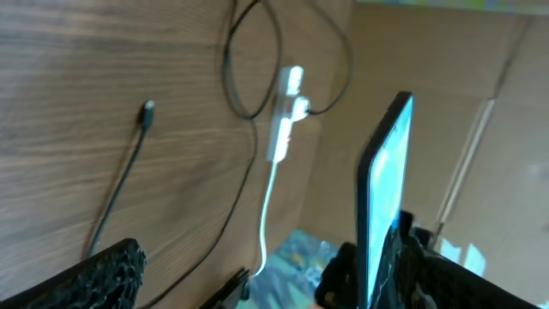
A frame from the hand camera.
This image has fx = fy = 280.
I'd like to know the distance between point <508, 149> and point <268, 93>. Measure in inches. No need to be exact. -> ~27 inches.
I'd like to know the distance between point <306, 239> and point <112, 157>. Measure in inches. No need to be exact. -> ~35 inches.
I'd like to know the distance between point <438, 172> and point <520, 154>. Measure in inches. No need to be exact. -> ~8 inches.
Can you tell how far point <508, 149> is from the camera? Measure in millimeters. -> ~753 millimeters.
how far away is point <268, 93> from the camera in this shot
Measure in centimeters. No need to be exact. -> ~54 centimeters.
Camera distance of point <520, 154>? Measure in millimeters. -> ~744 millimeters.
